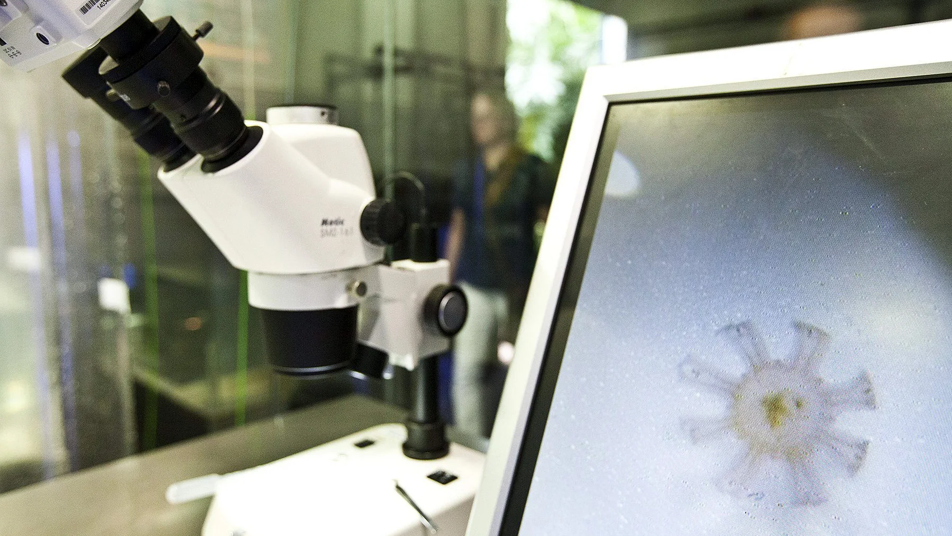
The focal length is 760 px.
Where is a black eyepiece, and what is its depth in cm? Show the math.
Location: (175, 88)
Edges: (116, 28), (242, 156)
Apparent size = √((242 - 116)² + (156 - 28)²) = 180 px
Physical size ≈ 9.8 cm
Depth = focal length × physical size / apparent size = 760 × 9.8 / 180 = 41.4 cm
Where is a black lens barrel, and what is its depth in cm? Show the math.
Location: (310, 340)
Edges: (265, 342), (356, 338)
Apparent size = √((356 - 265)² + (342 - 338)²) = 91 px
Physical size ≈ 6.3 cm
Depth = focal length × physical size / apparent size = 760 × 6.3 / 91 = 52.6 cm
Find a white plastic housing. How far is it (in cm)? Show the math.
Location: (285, 203)
Edges: (172, 193), (365, 205)
Apparent size = √((365 - 172)² + (205 - 193)²) = 193 px
Physical size ≈ 12.2 cm
Depth = focal length × physical size / apparent size = 760 × 12.2 / 193 = 48.0 cm
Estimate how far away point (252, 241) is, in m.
0.479
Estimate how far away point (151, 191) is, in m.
0.737
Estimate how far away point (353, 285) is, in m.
0.530
